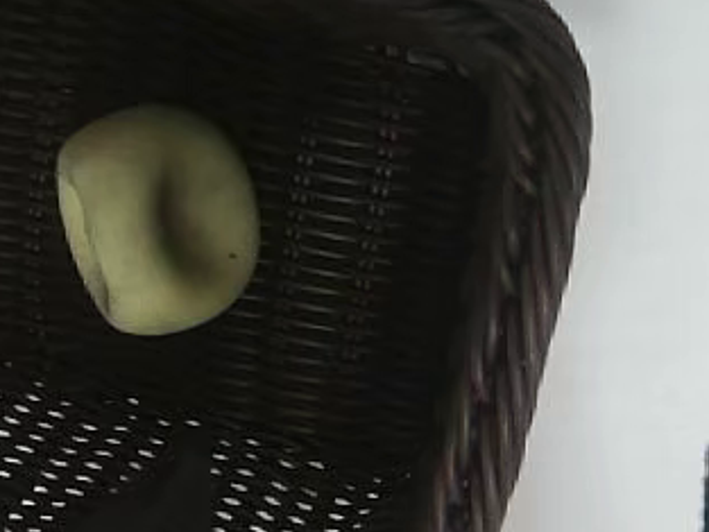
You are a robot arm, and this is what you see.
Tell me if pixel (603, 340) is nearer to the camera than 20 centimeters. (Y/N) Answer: N
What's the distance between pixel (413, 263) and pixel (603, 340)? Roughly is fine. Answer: The distance is about 0.06 meters.
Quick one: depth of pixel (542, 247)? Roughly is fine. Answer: Somewhere near 0.22 meters.
